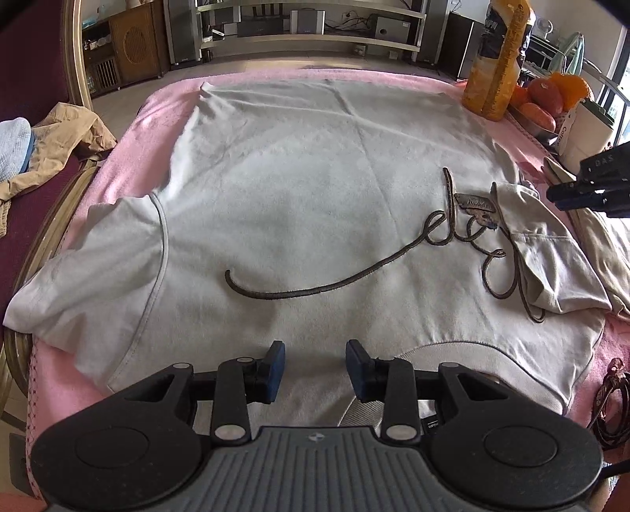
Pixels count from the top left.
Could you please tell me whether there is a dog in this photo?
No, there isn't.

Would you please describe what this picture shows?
A black two-fingered gripper faces a grey shirt laid out on a pink cloth, with a dark cord lying on the shirt and fruit and an orange bottle in the background.

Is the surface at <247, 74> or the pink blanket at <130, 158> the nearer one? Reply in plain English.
Between the pink blanket at <130, 158> and the surface at <247, 74>, the nearer to the camera turns out to be the pink blanket at <130, 158>.

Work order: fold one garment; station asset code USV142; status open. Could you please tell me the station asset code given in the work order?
The station asset code is USV142.

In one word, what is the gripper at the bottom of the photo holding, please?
Nothing

